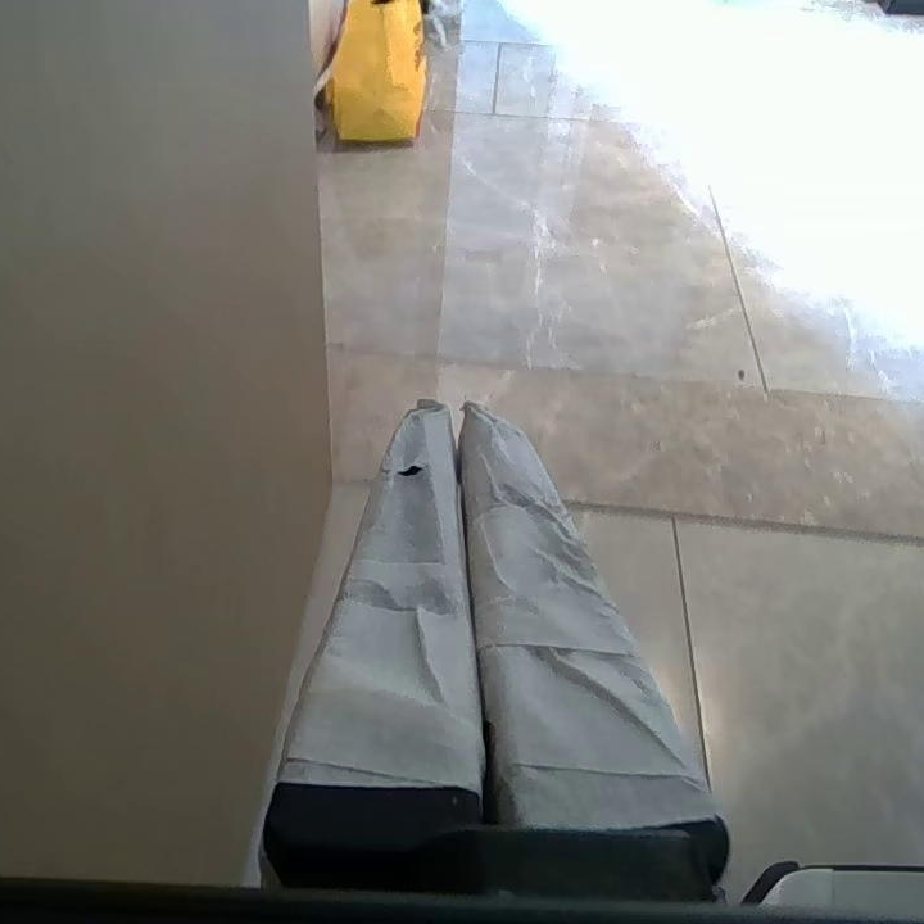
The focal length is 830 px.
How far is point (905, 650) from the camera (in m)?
0.872
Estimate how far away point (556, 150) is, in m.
1.644
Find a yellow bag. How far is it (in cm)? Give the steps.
Pixel: (376, 85)
Opposite edges: (331, 70), (426, 70)
Size in pixels = 426 - 331 = 95 px
Actual size ≈ 18.7 cm
Depth = focal length × actual size / size in pixels = 830 × 18.7 / 95 = 163.4 cm
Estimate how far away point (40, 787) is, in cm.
33.2
